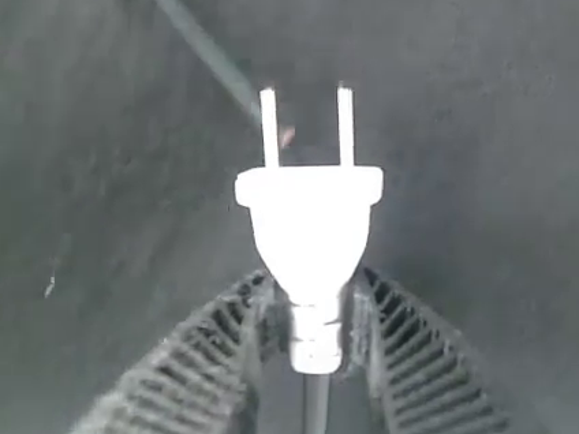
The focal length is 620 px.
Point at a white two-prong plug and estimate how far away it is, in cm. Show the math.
Location: (310, 210)
Edges: (249, 212), (366, 240)
Size in pixels = √((366 − 249)² + (240 − 212)²) = 120 px
Actual size ≈ 2.3 cm
Depth = focal length × actual size ÷ size in pixels = 620 × 2.3 ÷ 120 = 11.9 cm
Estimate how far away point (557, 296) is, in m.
0.162
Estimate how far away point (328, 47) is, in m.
0.157
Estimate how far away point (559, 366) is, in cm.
16.2
